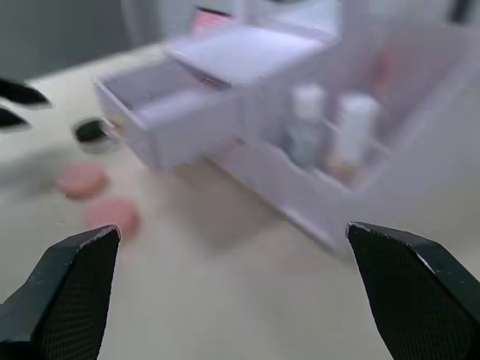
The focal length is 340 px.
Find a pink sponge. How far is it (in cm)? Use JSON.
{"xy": [81, 180], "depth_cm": 40.4}
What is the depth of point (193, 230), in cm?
33.4
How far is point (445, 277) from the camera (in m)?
0.064
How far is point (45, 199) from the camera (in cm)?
40.3
